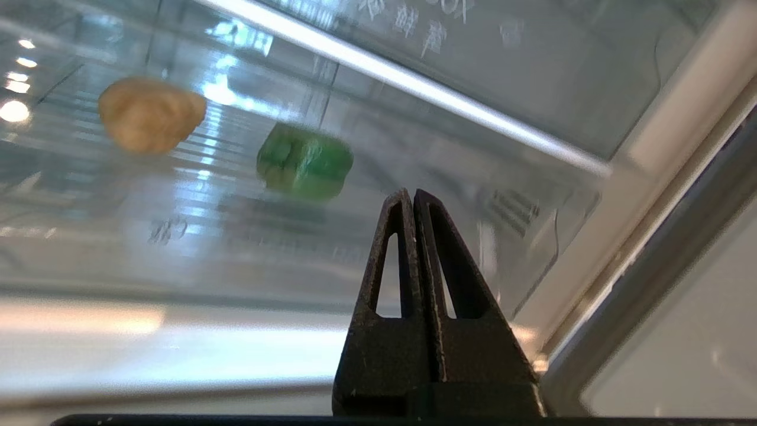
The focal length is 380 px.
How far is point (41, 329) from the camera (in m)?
0.184
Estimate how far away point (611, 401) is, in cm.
27.4
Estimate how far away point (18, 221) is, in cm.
17.2
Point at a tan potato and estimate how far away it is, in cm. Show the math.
Location: (151, 111)
Opposite edges: (141, 153), (157, 80)
Size in pixels = sqrt((157 - 141)^2 + (153 - 80)^2) = 75 px
Actual size: about 3.4 cm
Distance from the camera = focal length * actual size / size in pixels = 380 * 3.4 / 75 = 17.2 cm
